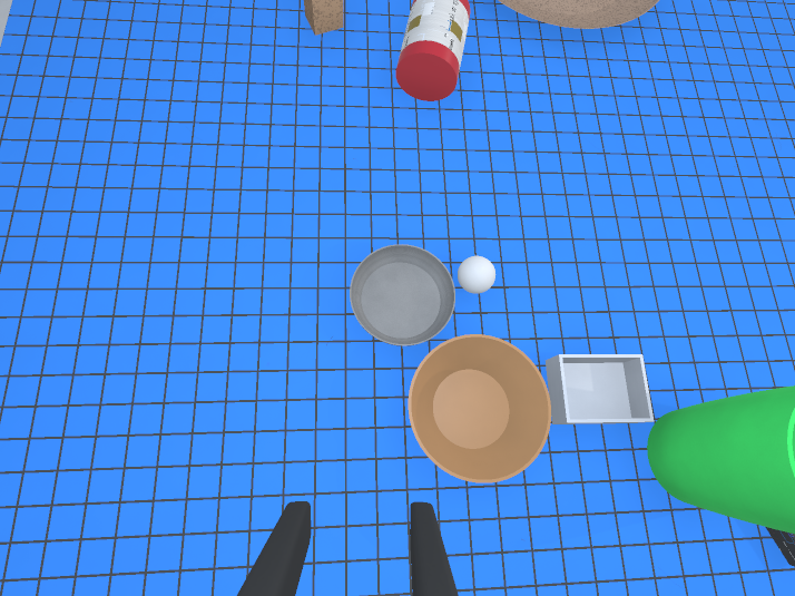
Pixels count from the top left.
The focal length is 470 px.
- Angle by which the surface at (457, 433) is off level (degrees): 0 deg
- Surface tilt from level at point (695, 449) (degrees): 87 deg
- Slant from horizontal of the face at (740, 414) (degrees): 89 deg
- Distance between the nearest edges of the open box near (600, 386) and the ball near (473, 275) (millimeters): 78 millimeters
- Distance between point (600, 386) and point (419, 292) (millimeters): 177 millimeters
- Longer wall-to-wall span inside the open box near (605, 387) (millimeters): 67 millimeters
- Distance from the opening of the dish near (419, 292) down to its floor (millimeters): 17 millimeters
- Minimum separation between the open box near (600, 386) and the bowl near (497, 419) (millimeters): 15 millimeters
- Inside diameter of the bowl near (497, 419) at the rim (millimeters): 107 millimeters
